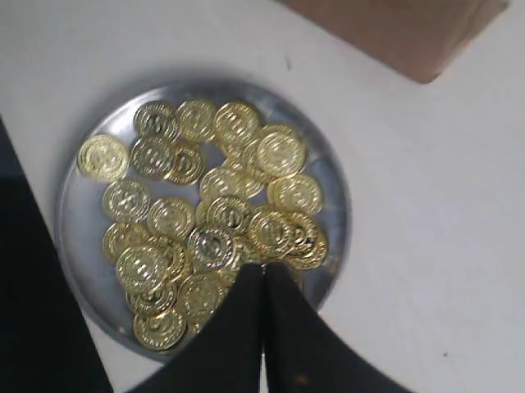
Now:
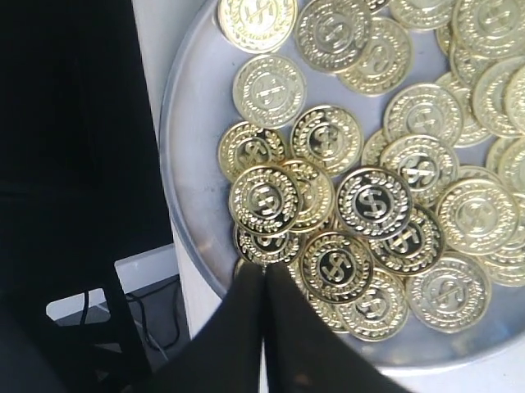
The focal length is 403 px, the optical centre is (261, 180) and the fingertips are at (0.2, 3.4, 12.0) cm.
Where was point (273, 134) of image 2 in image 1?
[136, 225]
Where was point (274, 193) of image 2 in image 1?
[145, 261]
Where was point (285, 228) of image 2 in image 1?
[159, 282]
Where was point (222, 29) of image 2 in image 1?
[85, 174]
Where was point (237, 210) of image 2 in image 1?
[123, 281]
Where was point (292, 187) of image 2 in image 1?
[156, 253]
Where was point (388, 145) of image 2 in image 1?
[207, 208]
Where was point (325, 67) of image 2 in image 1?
[155, 176]
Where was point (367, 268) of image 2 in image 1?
[221, 290]
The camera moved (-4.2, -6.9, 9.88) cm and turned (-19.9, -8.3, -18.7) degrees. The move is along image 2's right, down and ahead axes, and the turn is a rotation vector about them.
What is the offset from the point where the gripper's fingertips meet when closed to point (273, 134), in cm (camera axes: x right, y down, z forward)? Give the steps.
In image 1: (136, 225)
Lens distortion: small
With the camera's turn undone = (136, 225) rotated by (19.9, 8.3, 18.7) degrees = (209, 52)
Disparity in y = 52 - 134 = -82 px
Pixels from centre = 52 - 180 = -128 px
Depth = (focal length · move down - pixels from centre · move ahead) / disparity = (403 · (-6.9) - (-128) · 9.88) / (-82) = (-2780.7 - (-1264.64)) / (-82) = -1516.06 / (-82) = 18.5 cm
Right of the camera = (x - centre x) · depth / focal length = (273 - 261) · 18.5 / 403 = 0.6 cm
Down from the camera = (y - centre y) · depth / focal length = (134 - 180) · 18.5 / 403 = -2.1 cm
Offset = (right, down, depth) - fingertips = (0.6, -2.1, 18.5) - (0.2, 3.4, 12.0) = (0.4, -5.5, 6.5) cm
Is that point where the fingertips would close? no
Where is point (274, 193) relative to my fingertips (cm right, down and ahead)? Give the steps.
In image 1: (145, 261)
Lens distortion: small
With the camera's turn undone = (145, 261) rotated by (19.9, 8.3, 18.7) degrees = (209, 90)
Disparity in y = 90 - 193 = -103 px
Pixels from centre = 90 - 180 = -90 px
Depth = (focal length · move down - pixels from centre · move ahead) / disparity = (403 · (-6.9) - (-90) · 9.88) / (-103) = (-2780.7 - (-889.2)) / (-103) = -1891.5 / (-103) = 18.4 cm
Right of the camera = (x - centre x) · depth / focal length = (274 - 261) · 18.4 / 403 = 0.6 cm
Down from the camera = (y - centre y) · depth / focal length = (193 - 180) · 18.4 / 403 = 0.6 cm
Offset = (right, down, depth) - fingertips = (0.6, 0.6, 18.4) - (0.2, 3.4, 12.0) = (0.4, -2.8, 6.4) cm
Is that point where the fingertips would close? no
